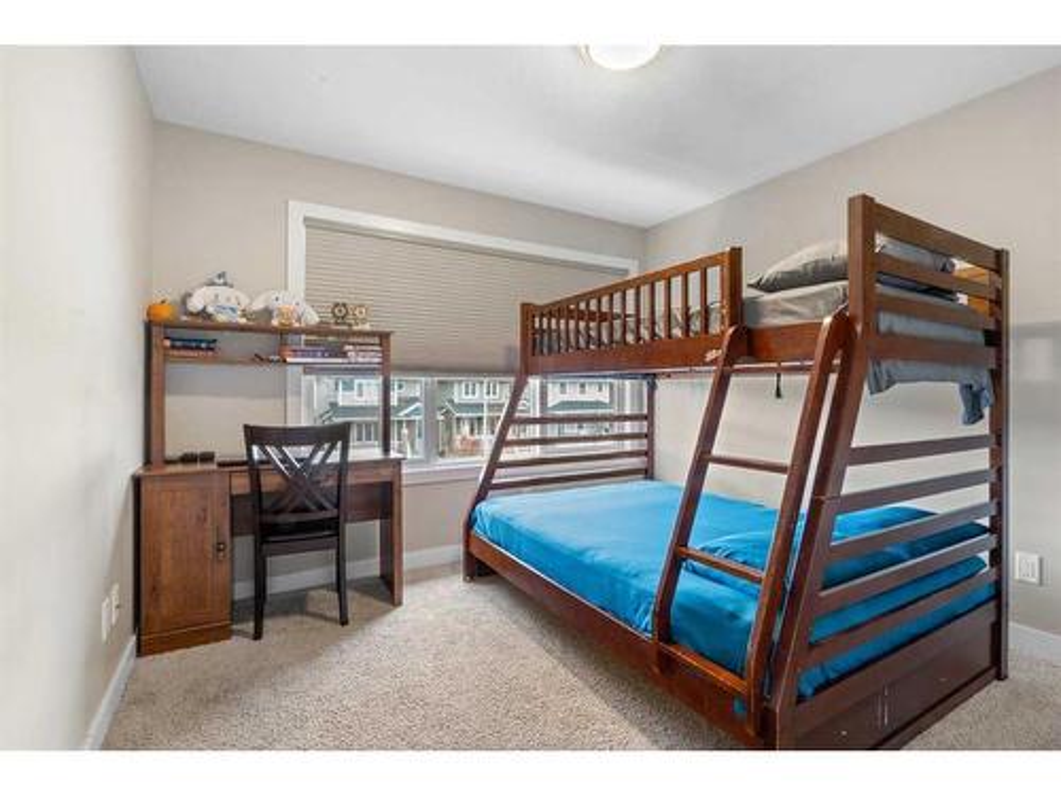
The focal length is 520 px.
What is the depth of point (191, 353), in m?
2.631
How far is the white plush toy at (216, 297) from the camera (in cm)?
270.7
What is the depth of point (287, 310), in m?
2.855
